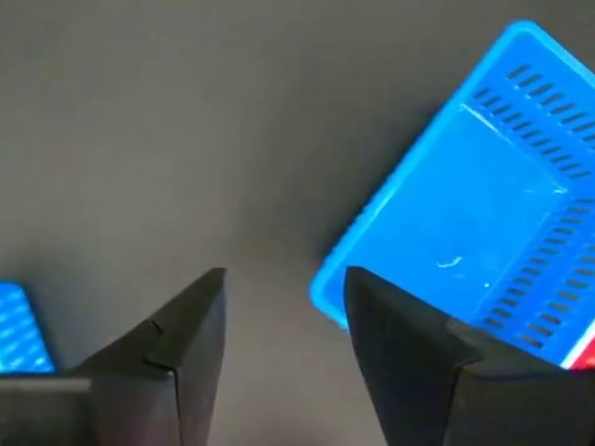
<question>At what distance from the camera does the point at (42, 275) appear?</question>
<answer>~8.1 inches</answer>
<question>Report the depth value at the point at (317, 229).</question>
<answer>~9.1 inches</answer>
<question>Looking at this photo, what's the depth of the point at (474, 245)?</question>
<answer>~9.5 inches</answer>
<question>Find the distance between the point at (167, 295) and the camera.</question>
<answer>~8.5 inches</answer>
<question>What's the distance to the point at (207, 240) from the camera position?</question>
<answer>~8.7 inches</answer>
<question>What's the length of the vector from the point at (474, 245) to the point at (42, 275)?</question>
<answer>~9.5 inches</answer>
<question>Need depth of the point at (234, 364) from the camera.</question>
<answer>~8.8 inches</answer>
